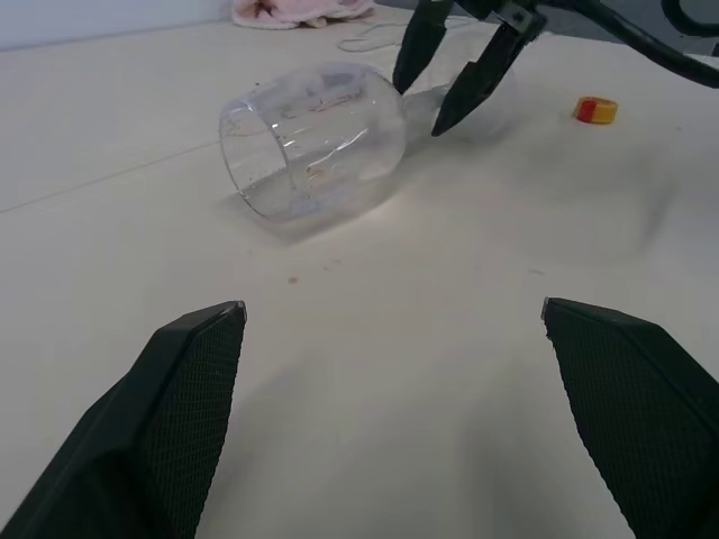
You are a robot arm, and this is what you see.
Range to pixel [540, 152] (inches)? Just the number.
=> 12.0
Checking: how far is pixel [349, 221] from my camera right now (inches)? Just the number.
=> 9.3
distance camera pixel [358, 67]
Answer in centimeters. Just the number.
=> 24.8
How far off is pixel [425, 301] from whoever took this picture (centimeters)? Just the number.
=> 18.8
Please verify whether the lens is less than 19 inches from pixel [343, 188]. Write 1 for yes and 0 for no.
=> 1
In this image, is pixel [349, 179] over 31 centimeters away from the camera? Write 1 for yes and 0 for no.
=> 0
